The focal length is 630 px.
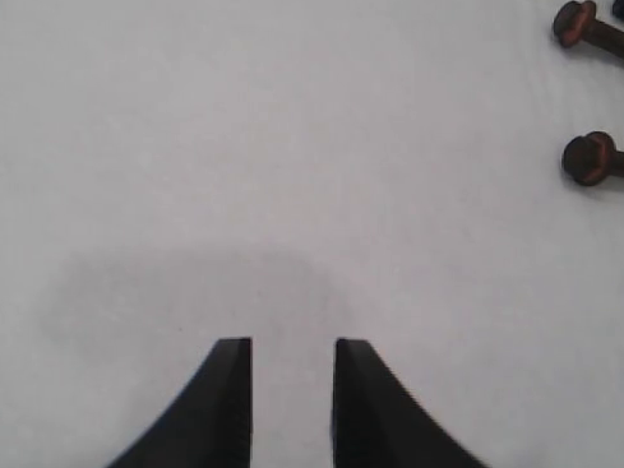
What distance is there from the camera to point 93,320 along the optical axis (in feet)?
0.62

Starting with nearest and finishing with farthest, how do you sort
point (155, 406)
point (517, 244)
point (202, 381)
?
point (202, 381), point (155, 406), point (517, 244)

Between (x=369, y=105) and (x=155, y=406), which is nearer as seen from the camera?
(x=155, y=406)

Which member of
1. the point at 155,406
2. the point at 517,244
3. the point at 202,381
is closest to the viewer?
the point at 202,381

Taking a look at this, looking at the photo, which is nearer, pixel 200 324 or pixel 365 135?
pixel 200 324

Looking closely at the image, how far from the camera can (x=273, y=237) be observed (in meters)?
0.22

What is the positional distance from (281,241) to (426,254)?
0.05 metres

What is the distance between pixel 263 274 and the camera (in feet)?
0.69

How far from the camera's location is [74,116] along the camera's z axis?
0.736 feet

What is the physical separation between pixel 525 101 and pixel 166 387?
20.3 centimetres

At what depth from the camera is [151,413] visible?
0.18 meters

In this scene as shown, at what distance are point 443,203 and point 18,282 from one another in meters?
0.15

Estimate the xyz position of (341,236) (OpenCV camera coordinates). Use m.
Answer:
(0.011, 0.001, 0.227)

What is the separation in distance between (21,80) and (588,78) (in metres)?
0.25

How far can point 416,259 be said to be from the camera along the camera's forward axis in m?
0.23

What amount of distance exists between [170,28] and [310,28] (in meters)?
0.06

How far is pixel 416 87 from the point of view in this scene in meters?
0.28

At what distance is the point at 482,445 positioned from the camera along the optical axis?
0.20 m

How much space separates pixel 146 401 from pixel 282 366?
4.2 centimetres

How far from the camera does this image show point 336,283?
21.7 cm

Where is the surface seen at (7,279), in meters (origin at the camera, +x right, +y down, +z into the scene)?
(-0.092, 0.014, 0.189)

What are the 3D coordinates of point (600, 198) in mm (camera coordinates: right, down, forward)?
(120, -15, 269)

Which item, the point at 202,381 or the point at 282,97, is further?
the point at 282,97
